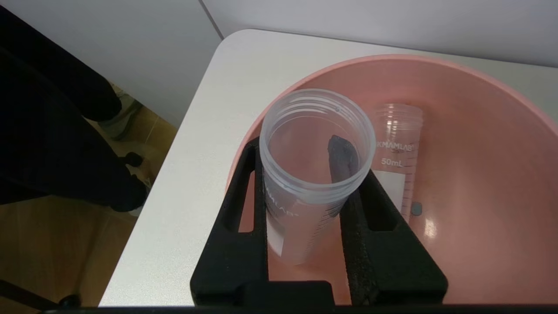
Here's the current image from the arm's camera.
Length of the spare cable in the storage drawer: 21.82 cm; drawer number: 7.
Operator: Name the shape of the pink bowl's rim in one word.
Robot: Round
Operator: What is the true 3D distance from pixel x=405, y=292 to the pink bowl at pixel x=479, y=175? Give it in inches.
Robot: Pixel x=405, y=292 and the pink bowl at pixel x=479, y=175 sit about 4.7 in from each other.
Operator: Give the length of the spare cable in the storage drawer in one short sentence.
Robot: The spare cable in the storage drawer is 21.82 cm long.
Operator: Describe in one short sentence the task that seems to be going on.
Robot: The gripper seems to be moving a clear plastic tube into or out of a pink bowl.
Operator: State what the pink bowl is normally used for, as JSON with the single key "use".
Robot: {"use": "holding food or other items"}
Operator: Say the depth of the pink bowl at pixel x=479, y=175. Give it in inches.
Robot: Relative to the camera, the pink bowl at pixel x=479, y=175 sits at a depth of 5.9 in.
